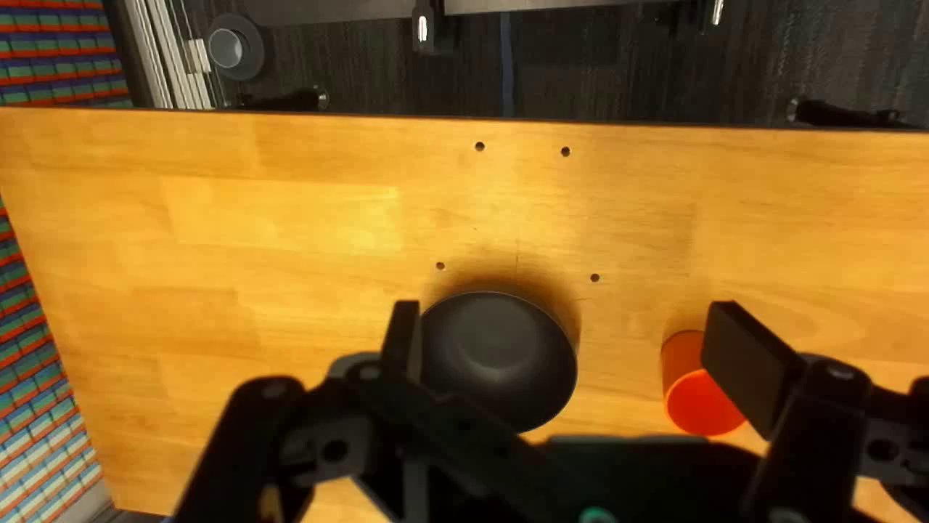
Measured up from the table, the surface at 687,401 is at 46 millimeters.
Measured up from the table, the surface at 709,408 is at 51 millimeters.
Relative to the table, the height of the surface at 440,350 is 22 millimeters.
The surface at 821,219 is 0 millimeters above the table.
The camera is 503 millimeters above the table.
